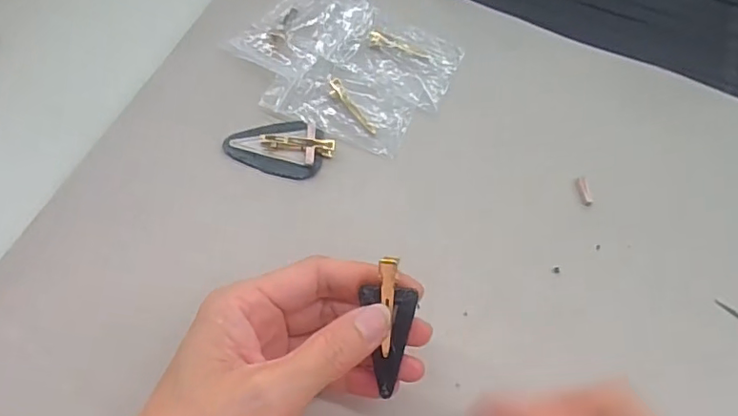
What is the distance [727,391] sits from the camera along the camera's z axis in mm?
293

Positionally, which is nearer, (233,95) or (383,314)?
(383,314)

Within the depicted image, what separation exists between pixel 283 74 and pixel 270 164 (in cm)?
6.5

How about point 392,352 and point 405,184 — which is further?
point 405,184

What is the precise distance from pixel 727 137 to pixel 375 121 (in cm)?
22.4

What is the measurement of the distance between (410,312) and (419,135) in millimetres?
141

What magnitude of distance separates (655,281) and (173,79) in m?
0.316

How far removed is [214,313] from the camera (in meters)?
0.222

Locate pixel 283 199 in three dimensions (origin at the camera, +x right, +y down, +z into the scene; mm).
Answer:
(-50, -5, 324)

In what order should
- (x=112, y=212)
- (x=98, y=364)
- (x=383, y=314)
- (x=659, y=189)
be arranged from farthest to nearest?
(x=659, y=189), (x=112, y=212), (x=98, y=364), (x=383, y=314)

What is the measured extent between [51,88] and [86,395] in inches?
7.79

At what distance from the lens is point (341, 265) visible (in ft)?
0.807

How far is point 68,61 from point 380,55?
8.05 inches

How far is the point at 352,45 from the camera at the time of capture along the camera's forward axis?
1.218 ft

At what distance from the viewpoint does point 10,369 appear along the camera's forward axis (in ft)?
0.886

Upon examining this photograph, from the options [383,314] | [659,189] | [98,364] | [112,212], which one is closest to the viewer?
[383,314]

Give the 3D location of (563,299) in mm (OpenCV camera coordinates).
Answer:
(108, 51, 311)

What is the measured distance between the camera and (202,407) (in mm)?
197

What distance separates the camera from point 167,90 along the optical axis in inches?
13.71

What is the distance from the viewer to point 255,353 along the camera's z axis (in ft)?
0.729

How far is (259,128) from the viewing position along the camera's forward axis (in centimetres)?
34.3

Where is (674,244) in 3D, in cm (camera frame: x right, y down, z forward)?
(18.0, 2.2, 32.8)
